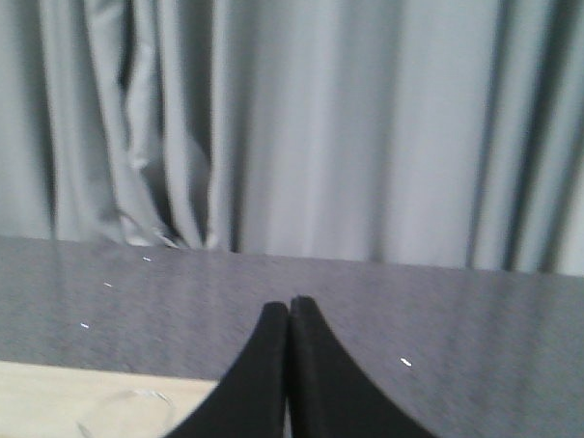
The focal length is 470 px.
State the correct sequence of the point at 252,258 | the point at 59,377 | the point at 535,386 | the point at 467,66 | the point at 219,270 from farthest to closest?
the point at 252,258
the point at 219,270
the point at 467,66
the point at 535,386
the point at 59,377

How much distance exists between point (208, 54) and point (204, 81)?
0.037m

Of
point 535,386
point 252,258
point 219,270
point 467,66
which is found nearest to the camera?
point 535,386

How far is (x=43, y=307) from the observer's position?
55.3 centimetres

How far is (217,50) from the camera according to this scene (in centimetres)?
62.1

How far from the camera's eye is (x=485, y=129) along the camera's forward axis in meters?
0.618

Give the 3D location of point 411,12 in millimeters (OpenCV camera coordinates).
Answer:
(147, -255, 579)

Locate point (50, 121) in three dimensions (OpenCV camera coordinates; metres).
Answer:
(-0.366, -0.149, 0.719)

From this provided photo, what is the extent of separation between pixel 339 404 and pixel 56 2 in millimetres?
712

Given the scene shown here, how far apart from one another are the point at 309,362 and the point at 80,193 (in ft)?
2.310

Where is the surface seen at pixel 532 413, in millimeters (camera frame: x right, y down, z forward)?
(200, 162, 402)

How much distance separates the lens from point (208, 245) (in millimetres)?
720

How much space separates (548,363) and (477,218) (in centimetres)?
23.6

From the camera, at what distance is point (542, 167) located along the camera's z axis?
0.624 metres

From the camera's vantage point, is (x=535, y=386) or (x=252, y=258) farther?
(x=252, y=258)

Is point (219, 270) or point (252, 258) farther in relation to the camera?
point (252, 258)

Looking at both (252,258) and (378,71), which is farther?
(252,258)

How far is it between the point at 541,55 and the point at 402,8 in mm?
181

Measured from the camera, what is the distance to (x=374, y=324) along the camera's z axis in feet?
1.747

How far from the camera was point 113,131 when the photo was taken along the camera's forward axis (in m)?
0.666

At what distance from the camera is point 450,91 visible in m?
0.599

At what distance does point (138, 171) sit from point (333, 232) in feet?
0.958

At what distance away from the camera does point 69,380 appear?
40.2 cm
